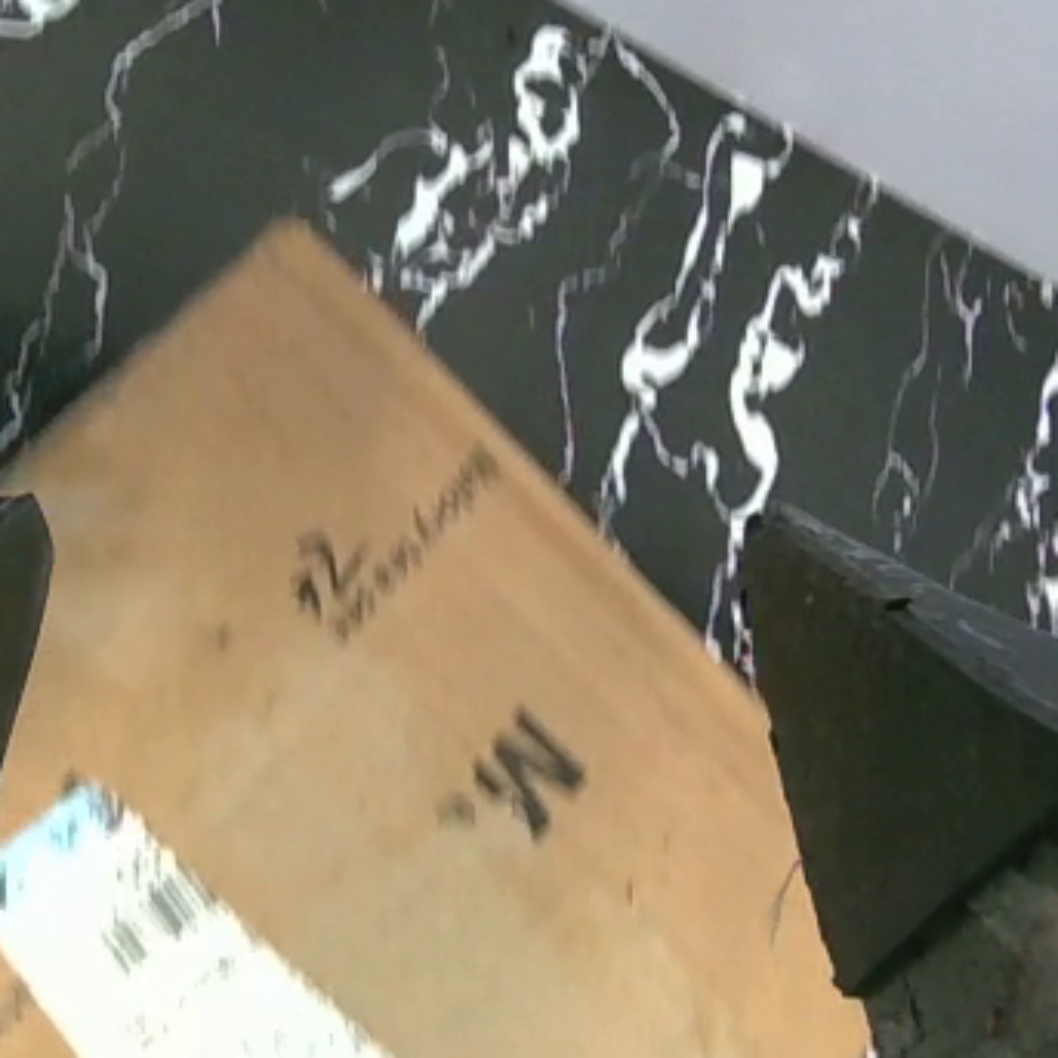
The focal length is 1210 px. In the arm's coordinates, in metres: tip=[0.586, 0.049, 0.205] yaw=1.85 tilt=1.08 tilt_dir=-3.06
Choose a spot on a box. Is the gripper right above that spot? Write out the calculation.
Box: pixel (448, 775)
Spot straight below the gripper: (235, 553)
Gap right in the picture: about 0.044 m
Gap up in the picture: about -0.043 m
Picture right, in the arm's axes = (cos(yaw), sin(yaw)) = (cos(1.85), sin(1.85)) = (-0.276, 0.961)
Picture up, in the arm's axes = (-sin(yaw), cos(yaw)) = (-0.961, -0.276)
Move = gap right * picture right + gap up * picture up = 0.044 * (-0.276, 0.961) + (-0.043) * (-0.961, -0.276) = (0.029, 0.054) m
Target = tip + move = (0.586, 0.049) + (0.029, 0.054) = (0.615, 0.103) m
Length of the move = sqrt(0.029^2 + 0.054^2) = 0.061 m
Lined up (within 0.02 m)? 0.061 >= 0.02, so no
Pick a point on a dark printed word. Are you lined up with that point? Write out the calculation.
Dark printed word: pixel (340, 590)
Spot straight below the gripper: (235, 553)
Gap right in the picture: about 0.021 m
Gap up in the picture: about -0.007 m
Picture right, in the arm's axes = (cos(yaw), sin(yaw)) = (cos(1.85), sin(1.85)) = (-0.276, 0.961)
Picture up, in the arm's axes = (-sin(yaw), cos(yaw)) = (-0.961, -0.276)
Move = gap right * picture right + gap up * picture up = 0.021 * (-0.276, 0.961) + (-0.007) * (-0.961, -0.276) = (0.001, 0.022) m
Target = tip + move = (0.586, 0.049) + (0.001, 0.022) = (0.587, 0.071) m
Length of the move = sqrt(0.001^2 + 0.022^2) = 0.022 m
Lined up (within 0.02 m)? 0.022 >= 0.02, so no
